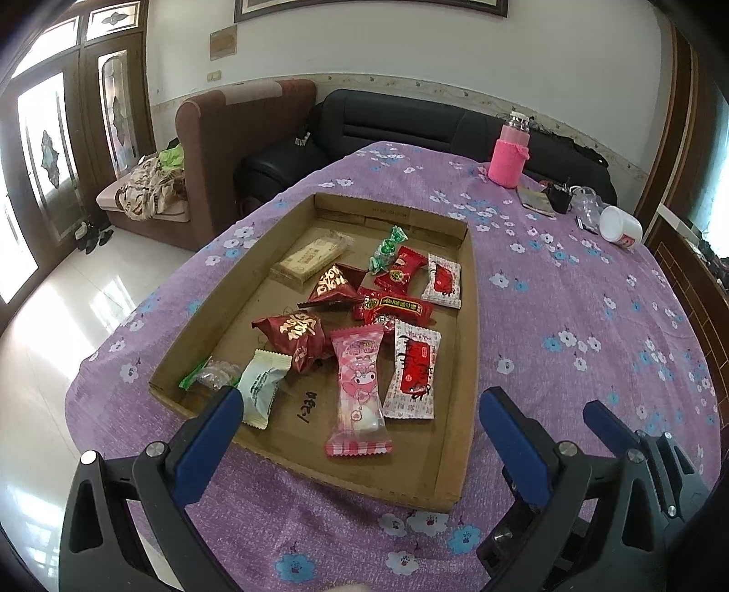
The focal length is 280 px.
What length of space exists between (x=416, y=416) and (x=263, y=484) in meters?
0.11

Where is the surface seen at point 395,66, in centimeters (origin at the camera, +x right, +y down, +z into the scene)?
(20.8, -147.4, 123.8)

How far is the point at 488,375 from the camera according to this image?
0.711 feet

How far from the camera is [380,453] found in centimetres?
16.7

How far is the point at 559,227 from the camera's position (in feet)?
1.48

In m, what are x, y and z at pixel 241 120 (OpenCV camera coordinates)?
(-0.579, -0.899, 1.043)

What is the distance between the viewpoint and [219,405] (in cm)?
8.8

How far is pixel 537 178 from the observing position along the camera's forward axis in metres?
1.16

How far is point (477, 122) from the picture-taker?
3.885 feet

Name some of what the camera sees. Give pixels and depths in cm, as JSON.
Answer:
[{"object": "green twisted sweet", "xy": [387, 249], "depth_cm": 29.3}, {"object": "tan biscuit bar", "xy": [312, 260], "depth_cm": 27.8}, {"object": "red-and-white sachet", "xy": [413, 371], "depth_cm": 19.2}, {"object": "pink-checked candy pack", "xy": [359, 387], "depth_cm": 17.7}, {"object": "shallow cardboard tray", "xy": [458, 346], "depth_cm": 22.5}]

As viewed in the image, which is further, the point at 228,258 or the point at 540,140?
the point at 540,140

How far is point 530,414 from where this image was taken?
0.19 metres

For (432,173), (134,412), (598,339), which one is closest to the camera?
(134,412)

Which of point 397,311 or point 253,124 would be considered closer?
point 397,311

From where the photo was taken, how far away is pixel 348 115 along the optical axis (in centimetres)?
136.2

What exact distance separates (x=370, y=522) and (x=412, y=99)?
1801mm

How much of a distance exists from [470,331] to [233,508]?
0.708 ft

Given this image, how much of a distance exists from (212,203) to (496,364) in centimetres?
138.9
